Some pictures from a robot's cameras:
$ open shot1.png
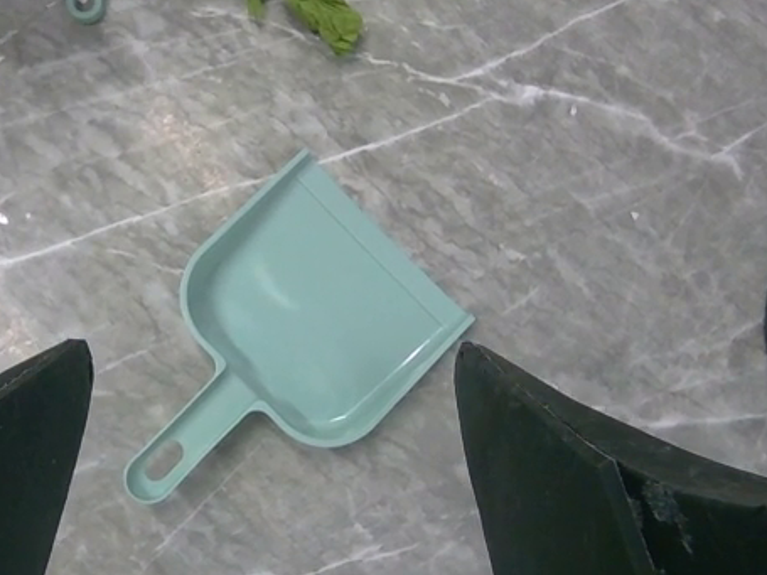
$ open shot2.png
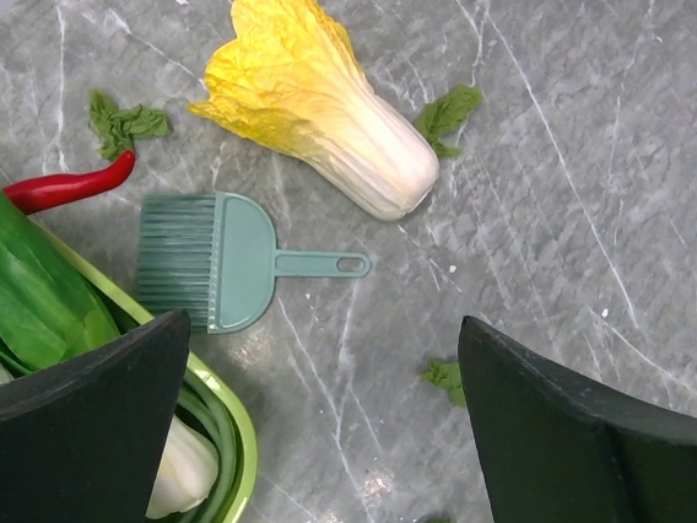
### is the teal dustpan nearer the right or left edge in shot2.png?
left

